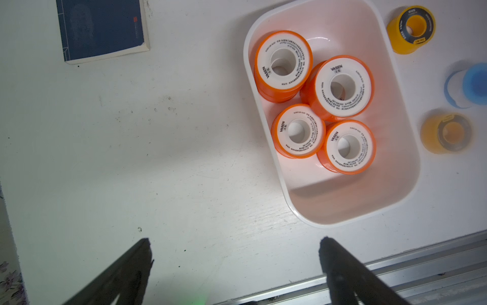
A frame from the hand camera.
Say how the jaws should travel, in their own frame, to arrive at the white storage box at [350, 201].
14.5 cm right; 7.0 cm down; 11.1 cm forward
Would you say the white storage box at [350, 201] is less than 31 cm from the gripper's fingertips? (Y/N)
Y
